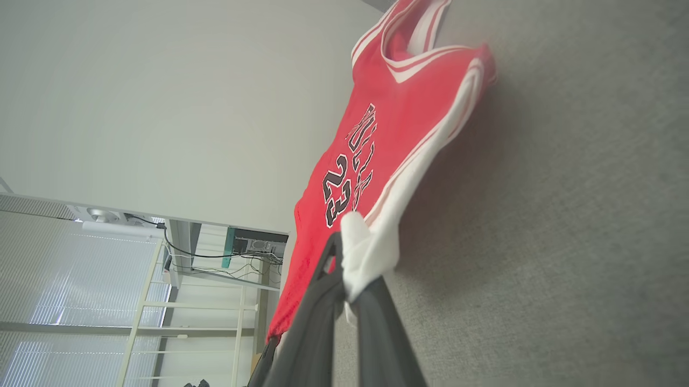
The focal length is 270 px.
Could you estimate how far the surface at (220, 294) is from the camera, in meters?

2.165 meters

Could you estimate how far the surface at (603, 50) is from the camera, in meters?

0.109 meters

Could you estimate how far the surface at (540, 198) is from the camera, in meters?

0.124 meters

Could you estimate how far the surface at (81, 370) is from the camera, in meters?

1.669 meters

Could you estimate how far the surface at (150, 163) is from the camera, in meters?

0.763 meters

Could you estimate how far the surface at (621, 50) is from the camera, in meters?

0.102 meters

